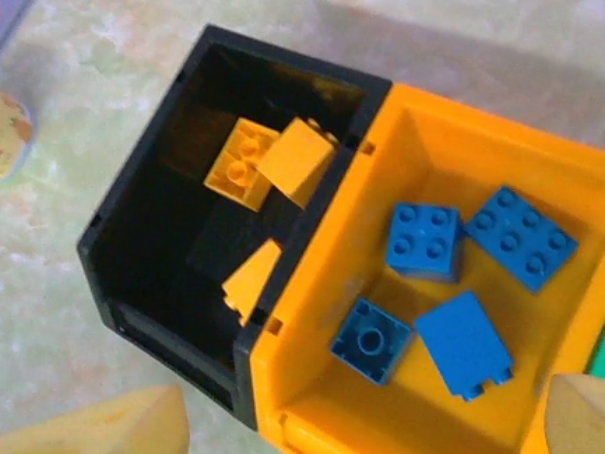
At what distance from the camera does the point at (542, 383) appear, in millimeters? 198 mm
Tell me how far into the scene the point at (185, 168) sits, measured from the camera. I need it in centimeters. 32.5 cm
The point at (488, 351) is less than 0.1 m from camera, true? Nope
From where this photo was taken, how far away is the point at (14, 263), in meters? 0.422 m
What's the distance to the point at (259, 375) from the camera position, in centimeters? 24.4 cm
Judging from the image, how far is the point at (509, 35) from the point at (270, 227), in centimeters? 18.8 cm
